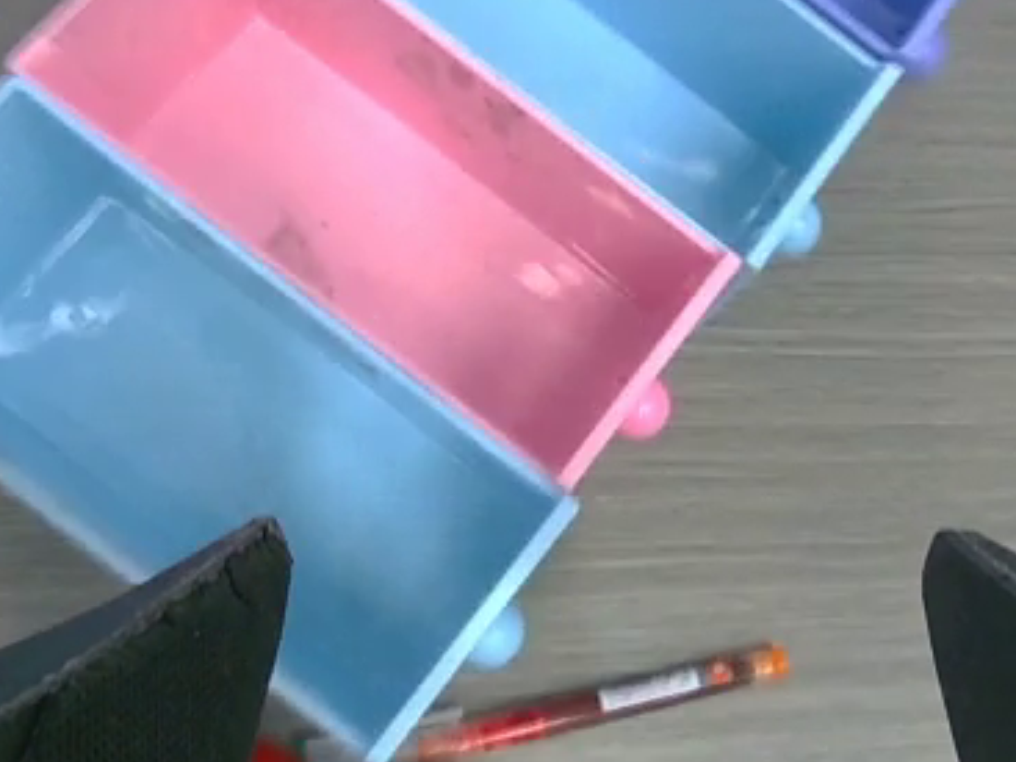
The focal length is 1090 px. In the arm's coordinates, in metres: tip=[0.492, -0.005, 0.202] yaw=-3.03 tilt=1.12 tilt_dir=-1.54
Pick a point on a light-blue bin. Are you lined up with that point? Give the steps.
Light-blue bin: pixel (26, 297)
Where the gripper would land if lowered straight down: (527, 609)
Error right in the picture ≈ -0.144 m
Error up in the picture ≈ 0.089 m
Picture right, in the arm's axes = (cos(yaw), sin(yaw)) = (cos(-3.03), sin(-3.03)) = (-0.994, -0.111)
Picture up, in the arm's axes = (-sin(yaw), cos(yaw)) = (0.111, -0.994)
Move = error right × picture right + error up × picture up = -0.144 × (-0.994, -0.111) + 0.089 × (0.111, -0.994) = (0.153, -0.072) m
Goal = tip + move = (0.492, -0.005) + (0.153, -0.072) = (0.645, -0.077) m
Length of the move = √(0.153² + (-0.072)²) = 0.169 m
Lined up (within 0.02 m)? 0.169 ≥ 0.02, so no
